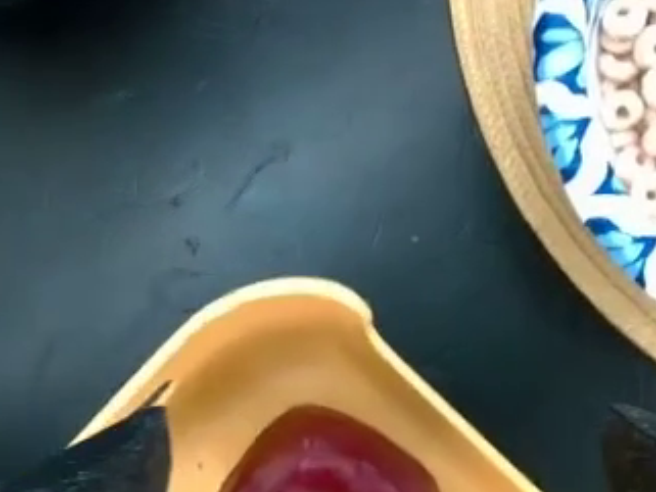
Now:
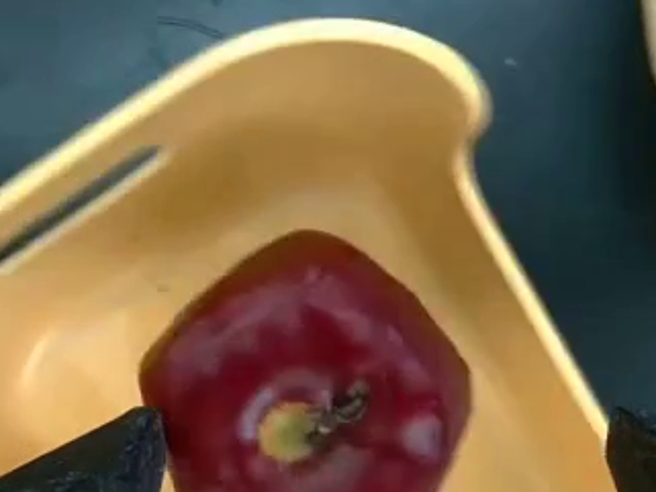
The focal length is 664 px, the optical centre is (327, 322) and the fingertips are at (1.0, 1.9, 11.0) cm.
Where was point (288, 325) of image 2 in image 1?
[299, 480]
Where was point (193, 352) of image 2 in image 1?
out of view
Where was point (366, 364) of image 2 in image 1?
out of view
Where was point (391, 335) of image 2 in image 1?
[368, 469]
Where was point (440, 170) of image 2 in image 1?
[368, 346]
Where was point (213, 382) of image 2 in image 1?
out of view
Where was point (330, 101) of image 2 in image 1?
[282, 318]
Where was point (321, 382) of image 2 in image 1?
out of view
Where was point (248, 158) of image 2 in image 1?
[236, 358]
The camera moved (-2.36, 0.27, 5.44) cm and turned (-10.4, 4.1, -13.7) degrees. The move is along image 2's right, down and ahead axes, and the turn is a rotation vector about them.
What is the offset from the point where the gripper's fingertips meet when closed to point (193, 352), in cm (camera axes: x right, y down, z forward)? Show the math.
Same point in image 1: out of view, so can't triangulate
Estimated depth ≈ 11.9 cm
Right of the camera = (x - centre x) · depth / focal length = (193 - 327) · 11.9 / 664 = -2.4 cm
Down from the camera = (y - centre y) · depth / focal length = (352 - 322) · 11.9 / 664 = 0.5 cm
From the fingertips = (right, down, depth) - fingertips = (-2.4, 0.5, 11.9) - (1.0, 1.9, 11.0) = (-3.4, -1.4, 0.9) cm
If I closed now, would that point be between the fingertips? maybe
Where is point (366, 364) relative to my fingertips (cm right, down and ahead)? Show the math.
Same point in image 1: out of view, so can't triangulate
Estimated depth ≈ 12.1 cm
Right of the camera = (x - centre x) · depth / focal length = (366 - 327) · 12.1 / 664 = 0.7 cm
Down from the camera = (y - centre y) · depth / focal length = (364 - 322) · 12.1 / 664 = 0.8 cm
From the fingertips = (right, down, depth) - fingertips = (0.7, 0.8, 12.1) - (1.0, 1.9, 11.0) = (-0.3, -1.1, 1.1) cm
If I closed now, would that point be between the fingertips? maybe
